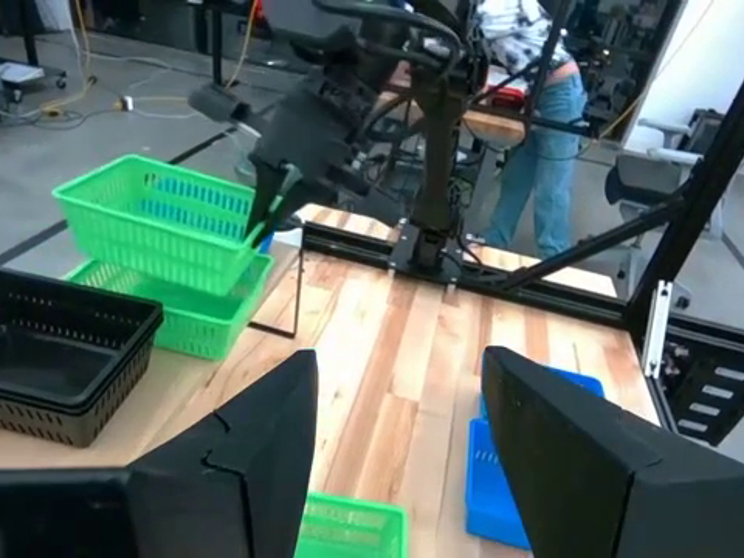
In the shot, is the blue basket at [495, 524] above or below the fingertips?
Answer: The blue basket at [495, 524] appears below the fingertips in the shot.
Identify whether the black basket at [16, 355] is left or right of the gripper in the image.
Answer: The lateral correction needed for the black basket at [16, 355] is to the left.
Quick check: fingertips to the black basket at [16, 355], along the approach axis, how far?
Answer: The forward distance from the fingertips along the tool axis to the black basket at [16, 355] is 25.9 centimeters.
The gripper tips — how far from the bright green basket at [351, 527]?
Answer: The gap from the gripper tips to the bright green basket at [351, 527] is around 40.3 centimeters.
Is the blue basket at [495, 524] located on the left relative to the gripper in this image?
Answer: No.
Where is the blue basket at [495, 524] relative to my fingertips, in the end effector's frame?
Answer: The fingertips will meet the blue basket at [495, 524] after a gripper-frame move of 12.3 centimeters to the right, 32.1 centimeters down and 27.1 centimeters forward.
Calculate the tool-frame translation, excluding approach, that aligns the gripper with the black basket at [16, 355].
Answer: Aligning the claw with the black basket at [16, 355] in the gripper's own frame takes 28.3 centimeters to the left and 13.6 centimeters down.
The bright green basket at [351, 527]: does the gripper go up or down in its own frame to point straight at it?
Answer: For pointing at the bright green basket at [351, 527], the required vertical shift in the tool frame is down.
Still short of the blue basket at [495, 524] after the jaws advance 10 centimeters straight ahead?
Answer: Yes.
